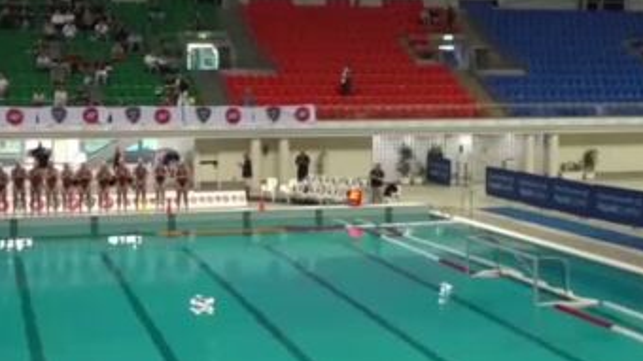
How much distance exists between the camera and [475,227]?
729 inches

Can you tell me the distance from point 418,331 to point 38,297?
16.4ft

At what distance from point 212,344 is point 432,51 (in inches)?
786

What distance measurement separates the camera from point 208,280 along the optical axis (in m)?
13.7

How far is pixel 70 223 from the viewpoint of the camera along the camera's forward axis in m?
18.0

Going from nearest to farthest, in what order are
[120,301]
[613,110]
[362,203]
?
[120,301], [362,203], [613,110]

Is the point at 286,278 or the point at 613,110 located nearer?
the point at 286,278

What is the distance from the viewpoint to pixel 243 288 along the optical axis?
43.5ft

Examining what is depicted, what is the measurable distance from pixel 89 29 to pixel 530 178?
12999 mm

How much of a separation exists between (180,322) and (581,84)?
65.3 feet

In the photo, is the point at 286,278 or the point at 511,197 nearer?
the point at 286,278

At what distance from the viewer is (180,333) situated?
10.7 metres

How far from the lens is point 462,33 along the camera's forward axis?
1175 inches

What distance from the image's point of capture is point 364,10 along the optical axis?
29.9m

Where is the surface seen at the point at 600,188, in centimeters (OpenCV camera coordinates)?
(514, 13, 1843)

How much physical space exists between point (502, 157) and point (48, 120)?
494 inches

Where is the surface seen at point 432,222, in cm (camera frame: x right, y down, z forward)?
(216, 82, 1933)

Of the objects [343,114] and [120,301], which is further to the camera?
[343,114]

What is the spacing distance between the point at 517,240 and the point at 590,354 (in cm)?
670

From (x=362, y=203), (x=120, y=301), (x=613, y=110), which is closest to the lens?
(x=120, y=301)

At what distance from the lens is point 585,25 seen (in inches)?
1239

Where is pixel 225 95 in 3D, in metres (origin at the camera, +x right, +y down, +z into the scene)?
(-2.47, -2.20, 24.72)

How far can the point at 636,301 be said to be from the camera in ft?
41.8
